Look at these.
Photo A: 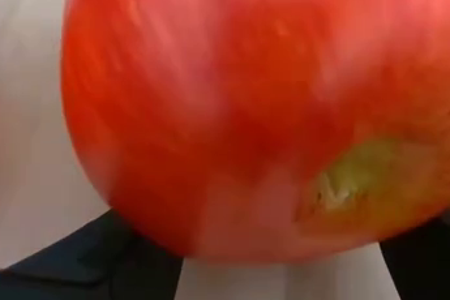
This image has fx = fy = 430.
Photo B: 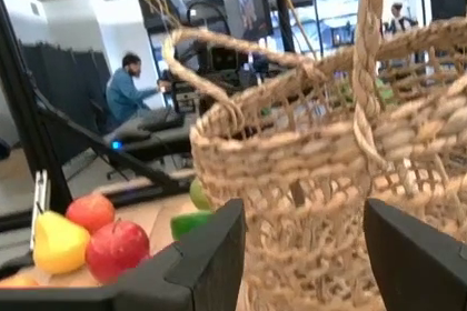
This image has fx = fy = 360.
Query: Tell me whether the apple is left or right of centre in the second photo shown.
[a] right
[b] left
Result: b
